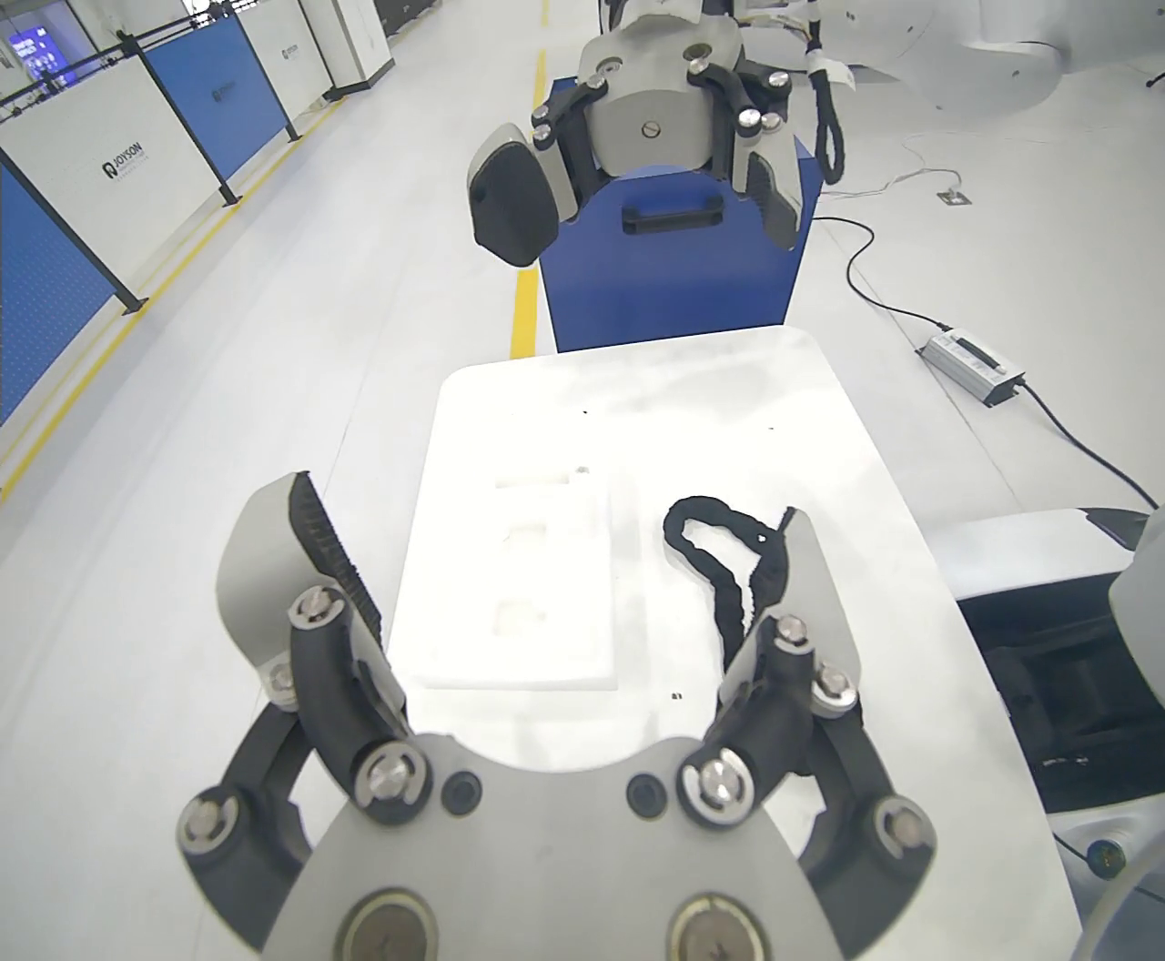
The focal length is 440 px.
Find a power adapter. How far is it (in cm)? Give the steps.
Location: (957, 351)
Edge pixels: (936, 336), (1014, 394)
Span in the image = √((1014 - 936)² + (394 - 336)²) = 97 px
Physical span ≈ 28.5 cm
Distance = focal length × physical span / span in the image = 440 × 28.5 / 97 = 129.3 cm
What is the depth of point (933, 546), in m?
0.728
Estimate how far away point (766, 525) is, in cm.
49.4
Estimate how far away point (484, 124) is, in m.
3.336
